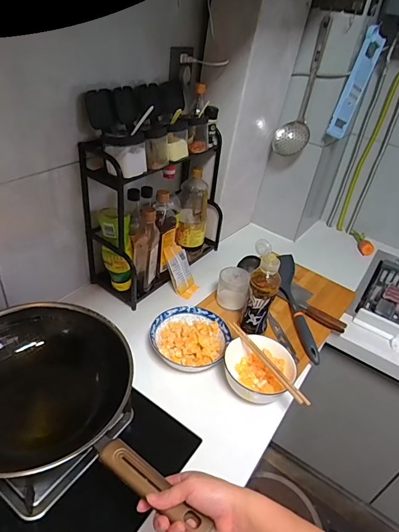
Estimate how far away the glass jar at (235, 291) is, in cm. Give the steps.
Edge pixels: (233, 266), (233, 311)
Physical size ≈ 11.7 cm
Apparent size = 311 - 266 = 45 px
Focal length ≈ 360 px
Distance = focal length × physical size / apparent size = 360 × 11.7 / 45 = 93.6 cm
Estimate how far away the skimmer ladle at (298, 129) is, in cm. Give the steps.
Edge pixels: (331, 17), (275, 153)
Physical size ≈ 41.4 cm
Apparent size = √((331 - 275)² + (153 - 17)²) = 147 px
Distance = focal length × physical size / apparent size = 360 × 41.4 / 147 = 101.4 cm
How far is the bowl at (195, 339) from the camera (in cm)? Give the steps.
Edge pixels: (150, 339), (231, 339)
Physical size ≈ 18.7 cm
Apparent size = 231 - 150 = 81 px
Distance = focal length × physical size / apparent size = 360 × 18.7 / 81 = 83.1 cm
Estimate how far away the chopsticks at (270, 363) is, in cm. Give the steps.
Edge pixels: (229, 322), (307, 406)
Physical size ≈ 23.9 cm
Apparent size = √((307 - 229)² + (406 - 322)²) = 115 px
Distance = focal length × physical size / apparent size = 360 × 23.9 / 115 = 74.8 cm
